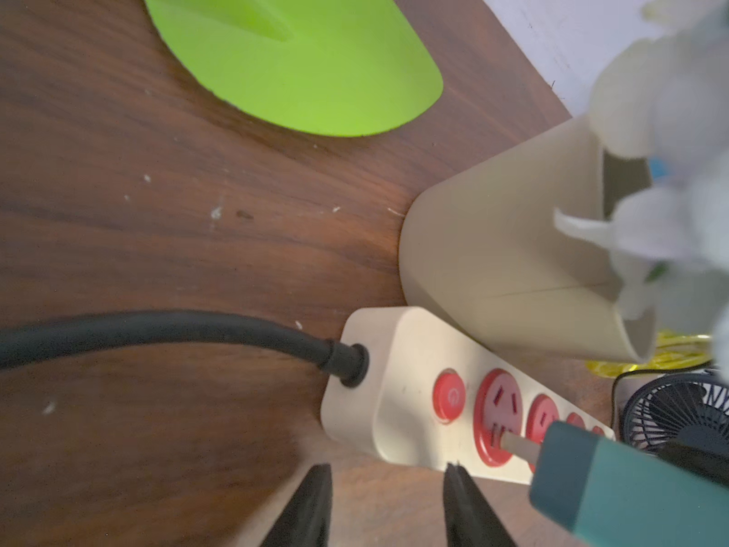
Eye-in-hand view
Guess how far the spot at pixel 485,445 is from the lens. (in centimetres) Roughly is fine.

about 11 centimetres

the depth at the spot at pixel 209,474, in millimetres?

about 86 millimetres

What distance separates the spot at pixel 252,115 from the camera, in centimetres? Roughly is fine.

about 11 centimetres

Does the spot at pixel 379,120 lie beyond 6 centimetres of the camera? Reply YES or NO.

YES

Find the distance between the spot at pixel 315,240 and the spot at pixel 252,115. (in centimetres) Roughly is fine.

about 4 centimetres

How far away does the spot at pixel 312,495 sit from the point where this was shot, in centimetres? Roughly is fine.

about 7 centimetres

